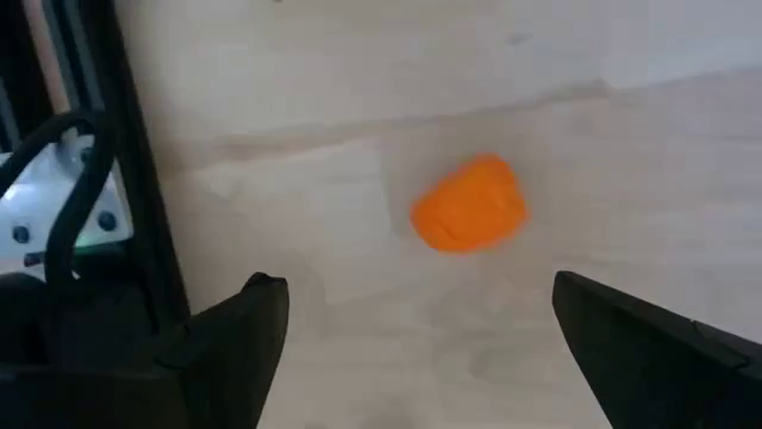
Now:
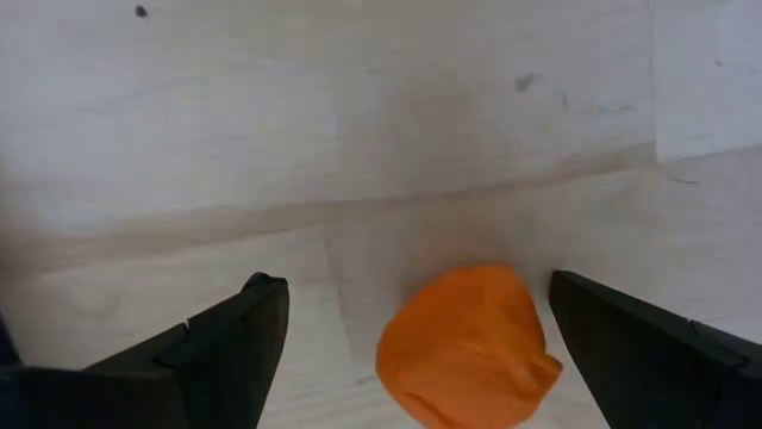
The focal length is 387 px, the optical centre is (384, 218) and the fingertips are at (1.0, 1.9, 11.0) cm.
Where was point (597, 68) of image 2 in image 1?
[564, 27]
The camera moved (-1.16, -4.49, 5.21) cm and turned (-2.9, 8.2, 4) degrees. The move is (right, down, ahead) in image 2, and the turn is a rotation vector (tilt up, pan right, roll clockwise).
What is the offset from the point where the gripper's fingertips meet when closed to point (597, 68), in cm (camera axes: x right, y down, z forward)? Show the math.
In image 1: (564, 27)
Lens distortion: small
Corrected for the turn = (564, 27) rotated by (2.9, -8.2, -4) degrees = (490, 3)
Disparity in x = 490 − 597 = -107 px
Pixels from centre = 490 − 384 = 106 px
Depth = (focal length × move right − pixels from centre × move ahead) / disparity = (387 × (-1.16) − 106 × 5.21) / (-107) = (-448.92 − 552.26) / (-107) = -1001.18 / (-107) = 9.4 cm
Right of the camera = (x − centre x) × depth / focal length = (597 − 384) × 9.4 / 387 = 5.2 cm
Down from the camera = (y − centre y) × depth / focal length = (68 − 218) × 9.4 / 387 = -3.6 cm
Offset = (right, down, depth) − fingertips = (5.2, -3.6, 9.4) − (1.0, 1.9, 11.0) = (4.2, -5.5, -1.6) cm
Would the fingertips close on that exact spot? no
